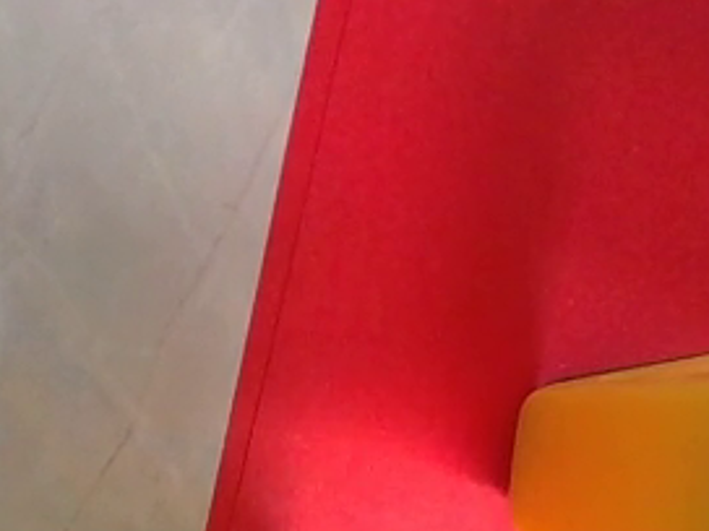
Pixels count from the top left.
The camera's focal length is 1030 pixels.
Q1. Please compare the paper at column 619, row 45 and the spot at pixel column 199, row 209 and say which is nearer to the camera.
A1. spot at pixel column 199, row 209

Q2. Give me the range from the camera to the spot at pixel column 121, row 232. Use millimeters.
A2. 66

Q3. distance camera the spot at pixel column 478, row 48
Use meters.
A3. 0.086

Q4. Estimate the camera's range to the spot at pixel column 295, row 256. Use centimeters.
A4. 8.0

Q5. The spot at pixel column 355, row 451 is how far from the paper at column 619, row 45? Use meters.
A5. 0.045

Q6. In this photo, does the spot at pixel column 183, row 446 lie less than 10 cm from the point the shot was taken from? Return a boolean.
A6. true

